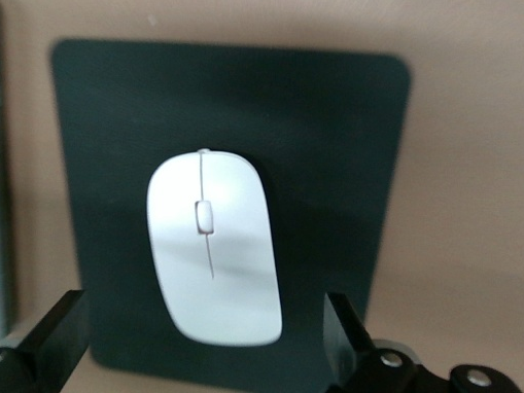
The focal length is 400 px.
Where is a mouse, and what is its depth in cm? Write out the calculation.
Location: (207, 210)
Endpoints: (153, 257), (271, 241)
Apparent span = sqrt((271 - 153)^2 + (257 - 241)^2) = 119 px
Real span: about 6.0 cm
Depth = focal length * real span / apparent span = 400 * 6.0 / 119 = 20.2 cm
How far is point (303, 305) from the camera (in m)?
0.216
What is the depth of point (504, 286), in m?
0.194
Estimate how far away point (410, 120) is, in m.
0.173
